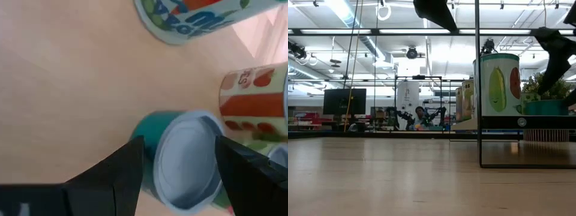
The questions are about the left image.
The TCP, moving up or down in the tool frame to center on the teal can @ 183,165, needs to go 2.1 cm down.
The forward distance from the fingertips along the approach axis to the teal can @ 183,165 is 0.7 cm.
